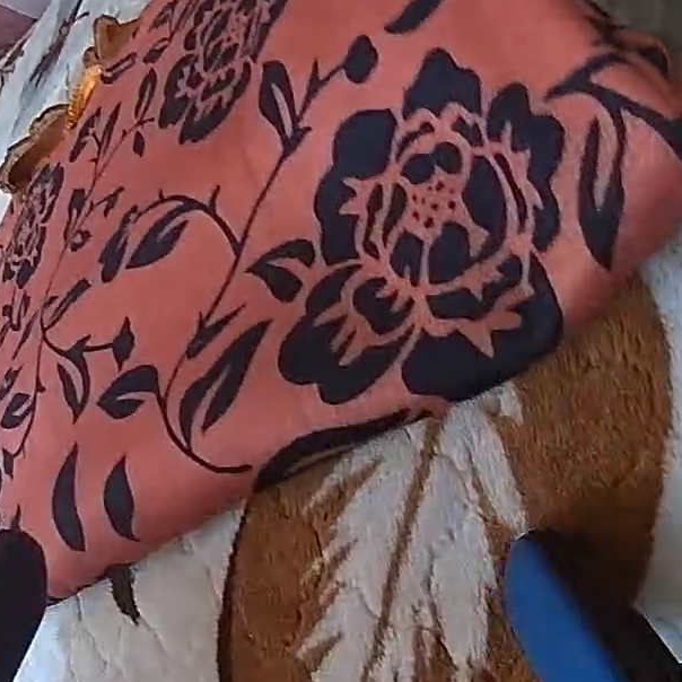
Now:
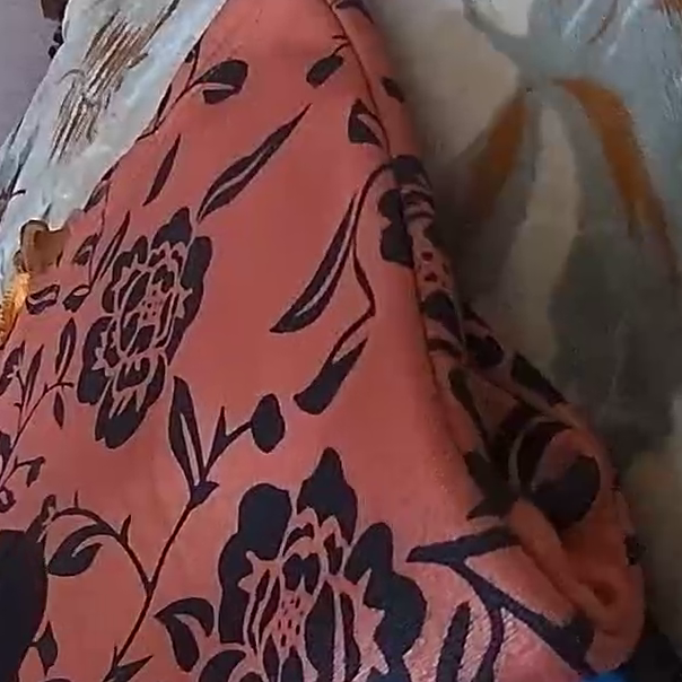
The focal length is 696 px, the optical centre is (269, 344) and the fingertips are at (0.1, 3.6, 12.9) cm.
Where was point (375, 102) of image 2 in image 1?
out of view
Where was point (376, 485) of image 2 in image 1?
[500, 54]
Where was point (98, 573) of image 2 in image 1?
[184, 248]
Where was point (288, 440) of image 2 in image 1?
[383, 64]
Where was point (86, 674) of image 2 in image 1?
[168, 347]
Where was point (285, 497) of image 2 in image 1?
[385, 114]
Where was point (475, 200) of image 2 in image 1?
out of view
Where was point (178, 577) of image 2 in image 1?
[270, 229]
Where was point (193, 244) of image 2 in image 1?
out of view
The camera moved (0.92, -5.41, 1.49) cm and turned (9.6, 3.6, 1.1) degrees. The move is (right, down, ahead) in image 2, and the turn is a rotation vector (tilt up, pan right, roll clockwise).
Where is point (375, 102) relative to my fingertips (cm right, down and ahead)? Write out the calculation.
In image 1: out of view, so can't triangulate
Depth by eye: about 14.9 cm
Right of the camera: about 2.4 cm
Down from the camera: about -5.5 cm
Offset = (right, down, depth) - fingertips = (2.4, -5.5, 14.9) - (0.1, 3.6, 12.9) = (2.3, -9.1, 2.0) cm
Would closing now pinch that exact spot? no
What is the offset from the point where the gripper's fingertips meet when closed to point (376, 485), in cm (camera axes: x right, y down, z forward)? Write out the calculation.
In image 1: (500, 54)
Lens distortion: too large to triangulate
Depth by eye: about 10.2 cm
Right of the camera = (x - centre x) * depth / focal length = (376 - 269) * 10.2 / 696 = 1.6 cm
Down from the camera = (y - centre y) * depth / focal length = (485 - 344) * 10.2 / 696 = 2.1 cm
Offset = (right, down, depth) - fingertips = (1.6, 2.1, 10.2) - (0.1, 3.6, 12.9) = (1.5, -1.5, -2.7) cm
Would closing now pinch that exact spot? no
